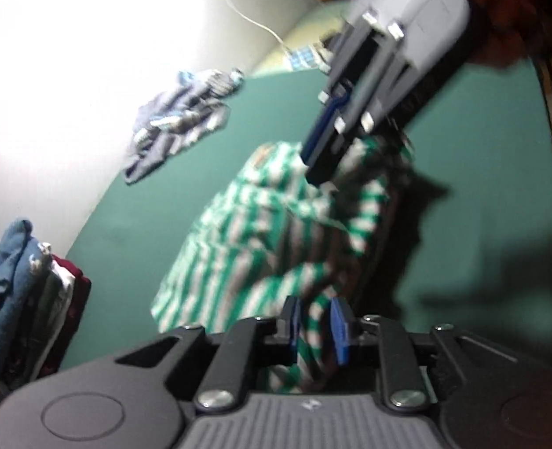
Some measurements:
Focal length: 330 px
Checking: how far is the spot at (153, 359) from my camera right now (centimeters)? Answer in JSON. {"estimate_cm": 8.3}
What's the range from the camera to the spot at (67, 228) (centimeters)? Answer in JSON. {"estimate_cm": 62.6}
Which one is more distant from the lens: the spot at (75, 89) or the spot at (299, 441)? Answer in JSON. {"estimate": "spot at (75, 89)"}
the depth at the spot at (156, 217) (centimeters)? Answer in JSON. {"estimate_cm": 50.4}
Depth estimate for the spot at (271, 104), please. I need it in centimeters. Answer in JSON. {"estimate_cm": 54.3}
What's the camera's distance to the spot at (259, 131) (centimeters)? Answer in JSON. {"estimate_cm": 50.6}
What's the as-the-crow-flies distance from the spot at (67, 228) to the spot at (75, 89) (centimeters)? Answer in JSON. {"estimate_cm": 31.0}
